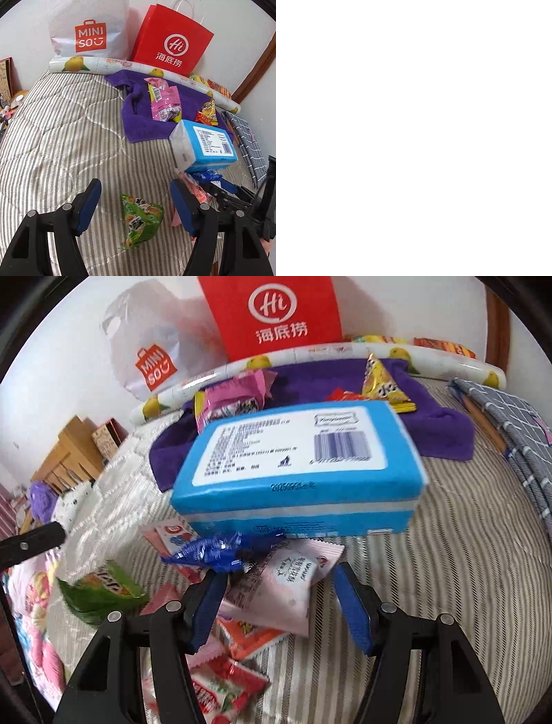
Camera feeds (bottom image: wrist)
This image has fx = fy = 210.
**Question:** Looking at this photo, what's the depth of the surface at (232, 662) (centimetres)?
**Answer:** 10.3

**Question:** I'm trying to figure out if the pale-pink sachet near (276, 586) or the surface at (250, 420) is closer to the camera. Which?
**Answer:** pale-pink sachet near (276, 586)

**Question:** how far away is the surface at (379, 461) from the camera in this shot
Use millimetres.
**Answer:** 101

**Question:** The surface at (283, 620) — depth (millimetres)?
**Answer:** 100

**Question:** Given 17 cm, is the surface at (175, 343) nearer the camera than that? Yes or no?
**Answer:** No

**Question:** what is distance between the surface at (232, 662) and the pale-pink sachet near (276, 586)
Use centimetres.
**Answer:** 5.9

